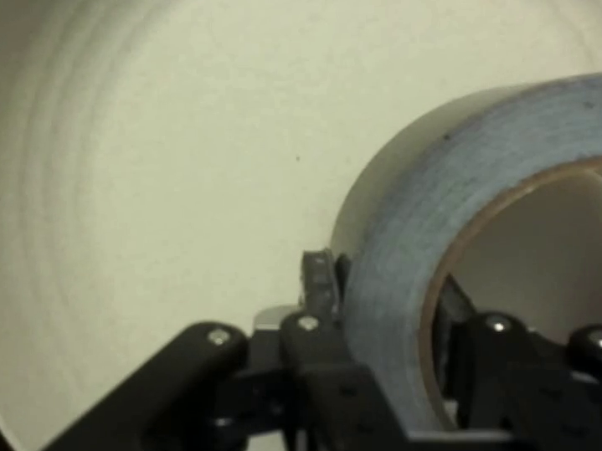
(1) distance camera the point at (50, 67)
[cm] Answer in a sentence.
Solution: I'd estimate 18.9 cm.
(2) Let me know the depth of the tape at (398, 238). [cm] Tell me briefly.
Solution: Maybe 14.0 cm.
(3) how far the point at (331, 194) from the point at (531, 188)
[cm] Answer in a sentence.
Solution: That's roughly 8.3 cm.
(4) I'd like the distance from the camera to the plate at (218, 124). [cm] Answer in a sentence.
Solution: The depth is 20.2 cm.
